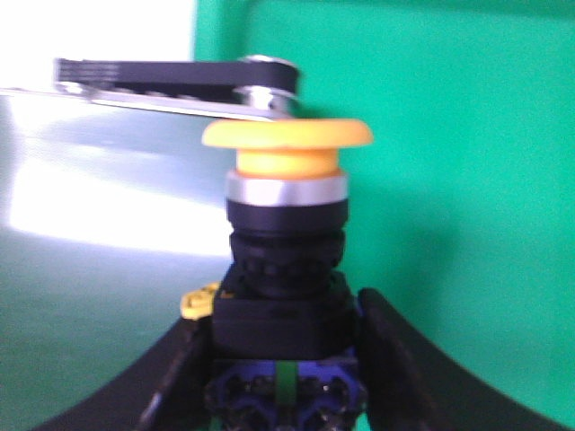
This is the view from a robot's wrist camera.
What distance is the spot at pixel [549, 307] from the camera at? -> 24.3 cm from the camera.
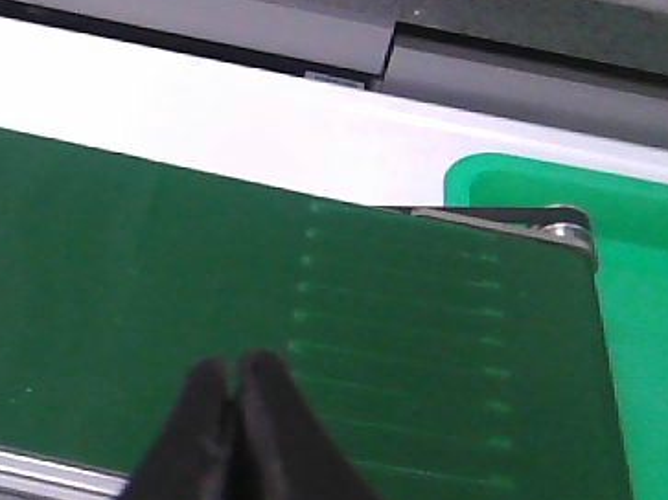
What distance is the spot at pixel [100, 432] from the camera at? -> 29.0 cm from the camera.
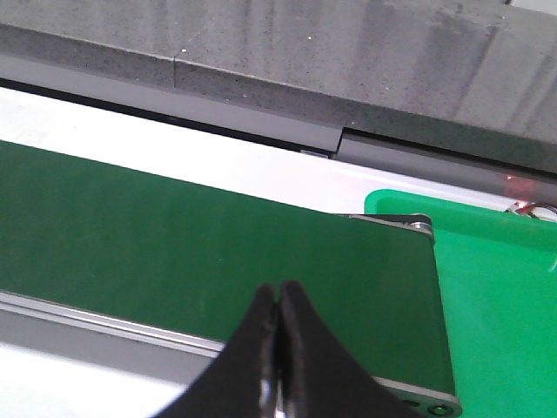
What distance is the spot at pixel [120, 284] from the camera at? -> 30.2 cm from the camera.
